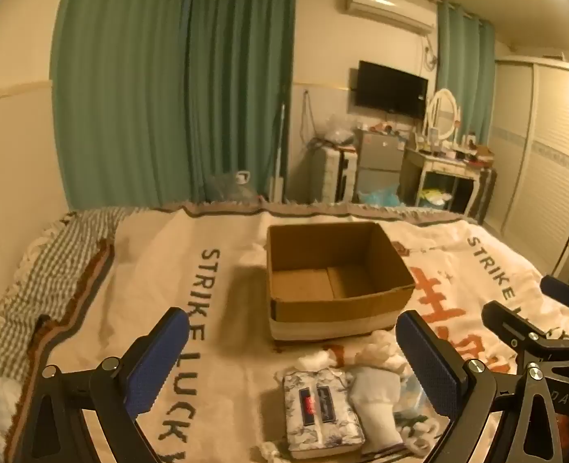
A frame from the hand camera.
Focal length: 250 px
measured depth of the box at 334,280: 19.4 inches
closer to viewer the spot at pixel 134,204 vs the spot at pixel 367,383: the spot at pixel 367,383
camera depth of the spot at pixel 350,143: 72.4 inches
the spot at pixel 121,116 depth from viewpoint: 38.5 inches
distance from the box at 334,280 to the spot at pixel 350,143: 63.5 inches
